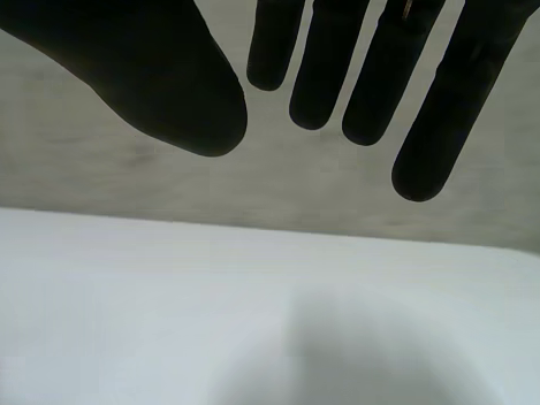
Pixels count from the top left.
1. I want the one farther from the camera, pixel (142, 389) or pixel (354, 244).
pixel (354, 244)
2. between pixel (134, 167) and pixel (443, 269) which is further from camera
pixel (134, 167)
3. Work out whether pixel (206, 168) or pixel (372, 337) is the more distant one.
pixel (206, 168)
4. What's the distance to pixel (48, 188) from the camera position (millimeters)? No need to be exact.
519 mm
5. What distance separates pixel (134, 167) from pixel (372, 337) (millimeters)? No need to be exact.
353 mm
